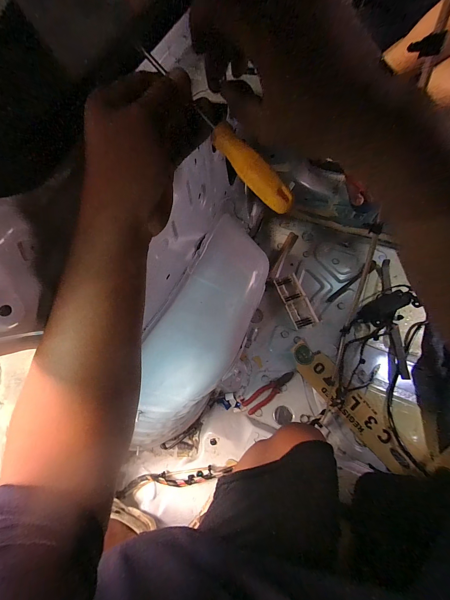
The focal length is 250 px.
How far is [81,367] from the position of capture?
0.191m

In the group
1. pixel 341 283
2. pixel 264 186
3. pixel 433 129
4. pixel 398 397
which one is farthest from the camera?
pixel 341 283

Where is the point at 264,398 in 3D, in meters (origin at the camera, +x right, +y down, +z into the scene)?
(0.129, 0.323, 0.803)

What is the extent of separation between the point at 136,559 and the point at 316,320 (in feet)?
2.603

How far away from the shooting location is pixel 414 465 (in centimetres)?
71.7

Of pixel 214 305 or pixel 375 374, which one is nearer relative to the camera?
pixel 214 305

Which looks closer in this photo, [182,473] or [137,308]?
[137,308]

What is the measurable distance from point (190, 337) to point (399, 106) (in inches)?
33.19

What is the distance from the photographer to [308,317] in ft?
2.961

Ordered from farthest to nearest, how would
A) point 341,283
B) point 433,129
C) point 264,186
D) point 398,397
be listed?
point 341,283 > point 398,397 > point 433,129 > point 264,186

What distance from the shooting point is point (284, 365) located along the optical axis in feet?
2.771

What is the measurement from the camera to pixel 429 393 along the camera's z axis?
77.0 centimetres

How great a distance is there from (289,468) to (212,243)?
1.463ft

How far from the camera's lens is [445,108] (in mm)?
625

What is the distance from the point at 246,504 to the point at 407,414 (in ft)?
2.184

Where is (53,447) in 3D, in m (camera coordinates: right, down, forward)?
(-0.136, 0.116, 0.183)

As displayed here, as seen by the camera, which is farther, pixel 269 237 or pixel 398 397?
pixel 269 237

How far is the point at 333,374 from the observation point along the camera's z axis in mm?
815

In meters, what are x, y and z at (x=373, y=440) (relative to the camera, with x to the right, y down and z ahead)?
(0.451, 0.430, 0.752)

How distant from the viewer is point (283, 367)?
2.761 feet

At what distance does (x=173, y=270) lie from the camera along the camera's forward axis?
0.434 m

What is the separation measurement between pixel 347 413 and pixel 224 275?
2.017ft

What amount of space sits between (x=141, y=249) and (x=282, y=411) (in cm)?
73.9
